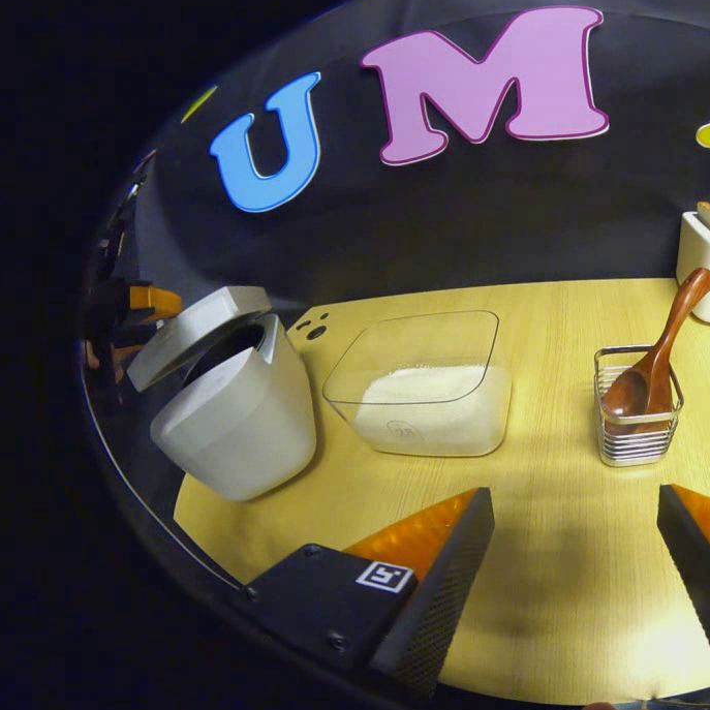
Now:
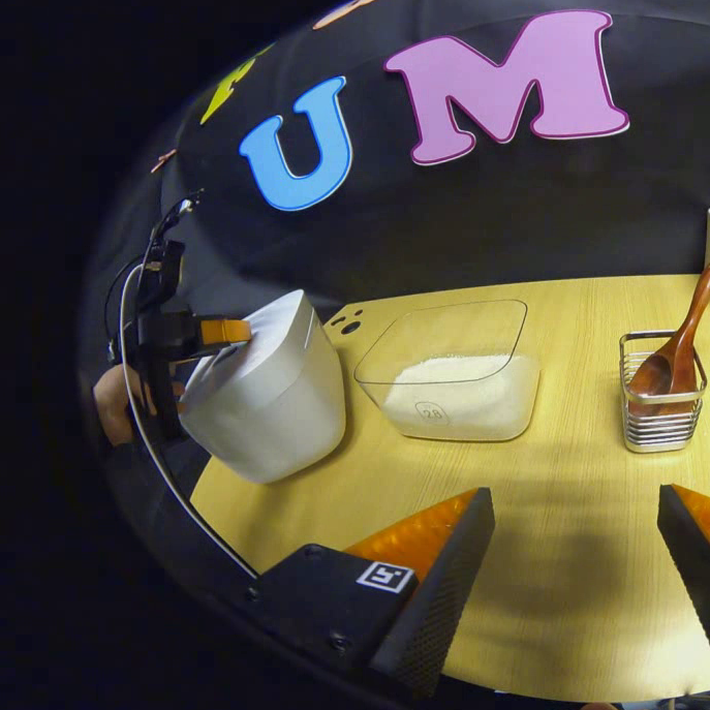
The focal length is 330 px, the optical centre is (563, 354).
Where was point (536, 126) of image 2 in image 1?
[512, 126]
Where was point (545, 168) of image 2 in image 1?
[518, 171]
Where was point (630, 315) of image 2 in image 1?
[602, 323]
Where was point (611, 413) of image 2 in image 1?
[586, 426]
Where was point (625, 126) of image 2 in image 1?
[604, 128]
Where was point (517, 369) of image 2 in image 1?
[488, 383]
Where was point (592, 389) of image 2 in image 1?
[566, 399]
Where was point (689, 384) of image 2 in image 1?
[665, 403]
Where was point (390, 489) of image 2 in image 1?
[367, 506]
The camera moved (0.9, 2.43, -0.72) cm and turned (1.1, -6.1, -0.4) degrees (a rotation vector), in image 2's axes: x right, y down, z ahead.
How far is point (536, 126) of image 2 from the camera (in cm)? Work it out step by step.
Same point in image 1: (512, 126)
Lens distortion: too large to triangulate
Estimated depth ≈ 40.5 cm
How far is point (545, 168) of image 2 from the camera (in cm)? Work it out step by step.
Same point in image 1: (518, 171)
Lens distortion: too large to triangulate
Estimated depth ≈ 48.3 cm
